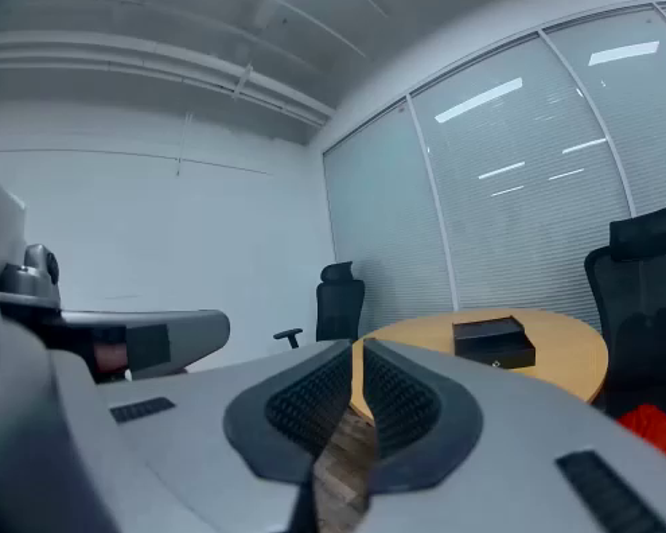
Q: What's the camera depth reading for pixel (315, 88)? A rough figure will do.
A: Pixel (315, 88) sits about 2.0 m away.
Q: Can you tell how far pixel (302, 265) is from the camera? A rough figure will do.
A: Approximately 1.9 m.
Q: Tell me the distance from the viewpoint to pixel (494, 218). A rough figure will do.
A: About 0.9 m.
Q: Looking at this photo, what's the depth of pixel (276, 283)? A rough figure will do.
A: Pixel (276, 283) sits about 1.7 m away.
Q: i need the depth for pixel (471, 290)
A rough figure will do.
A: I'd say 1.1 m.
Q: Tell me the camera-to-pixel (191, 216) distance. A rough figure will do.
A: It's 1.4 m away.
